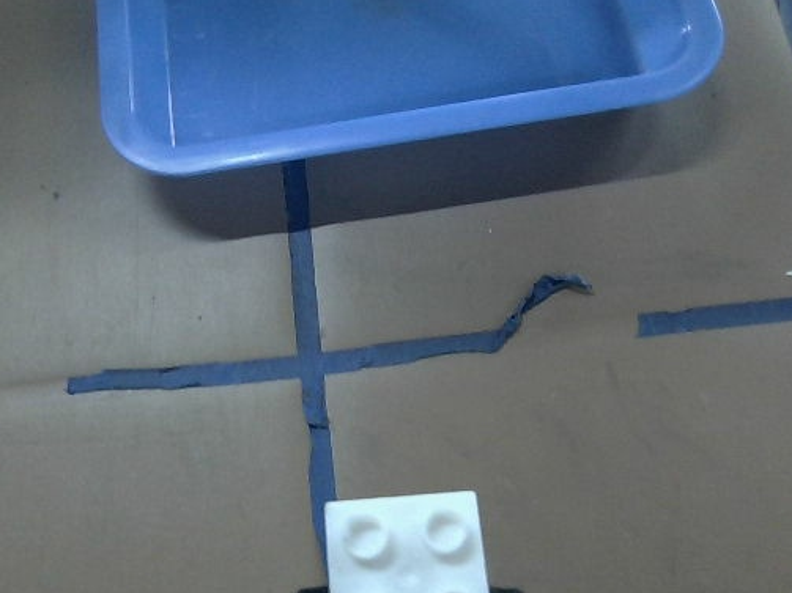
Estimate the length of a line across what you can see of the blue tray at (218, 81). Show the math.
Actual size ≈ 25.0 cm
Opposite edges: (101, 84), (696, 84)
Size in the image = 696 − 101 = 595 px
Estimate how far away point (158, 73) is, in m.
0.346
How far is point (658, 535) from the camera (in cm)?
27.3
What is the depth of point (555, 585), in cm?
27.0
